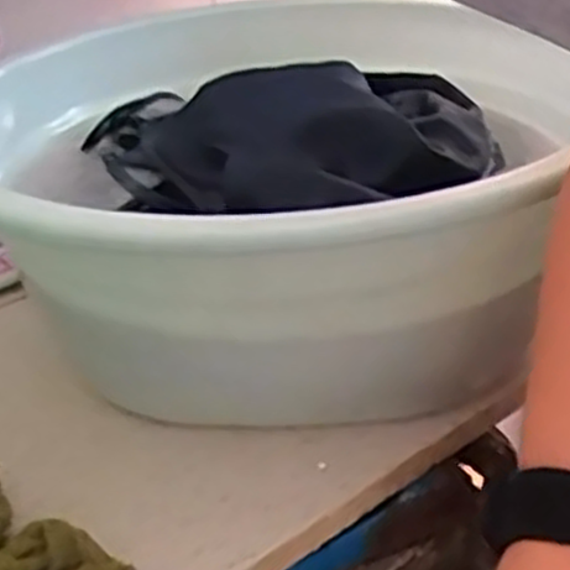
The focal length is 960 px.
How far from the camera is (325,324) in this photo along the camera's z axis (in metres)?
0.398

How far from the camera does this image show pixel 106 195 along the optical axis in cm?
53.2

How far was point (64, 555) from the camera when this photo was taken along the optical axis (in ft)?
1.268

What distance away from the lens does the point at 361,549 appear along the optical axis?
17.13 inches

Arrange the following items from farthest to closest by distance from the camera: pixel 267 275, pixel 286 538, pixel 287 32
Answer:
pixel 287 32, pixel 286 538, pixel 267 275

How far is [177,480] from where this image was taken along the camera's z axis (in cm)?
44.7

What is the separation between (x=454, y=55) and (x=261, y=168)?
203 mm

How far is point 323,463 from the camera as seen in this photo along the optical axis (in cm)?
44.4

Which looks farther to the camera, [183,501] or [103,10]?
[103,10]

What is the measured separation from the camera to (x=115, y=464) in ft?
1.513

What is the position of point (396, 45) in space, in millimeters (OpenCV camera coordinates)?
(74, -160, 631)

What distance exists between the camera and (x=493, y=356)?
17.87 inches

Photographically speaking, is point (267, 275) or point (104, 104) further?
point (104, 104)

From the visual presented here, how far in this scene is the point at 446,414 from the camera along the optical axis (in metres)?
0.460

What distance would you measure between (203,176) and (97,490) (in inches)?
6.45

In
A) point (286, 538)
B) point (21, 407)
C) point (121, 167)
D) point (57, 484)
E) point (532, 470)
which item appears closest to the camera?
point (532, 470)

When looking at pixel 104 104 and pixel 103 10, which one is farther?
pixel 103 10

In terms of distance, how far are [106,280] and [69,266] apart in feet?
0.054

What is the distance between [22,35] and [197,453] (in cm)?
34.7

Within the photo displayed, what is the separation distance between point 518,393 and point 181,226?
217 millimetres

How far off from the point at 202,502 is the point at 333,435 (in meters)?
0.068

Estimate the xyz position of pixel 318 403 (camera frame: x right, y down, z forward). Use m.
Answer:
(0.016, 0.054, 0.448)

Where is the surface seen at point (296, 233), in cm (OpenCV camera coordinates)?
(0.4, -1.9, 35.3)
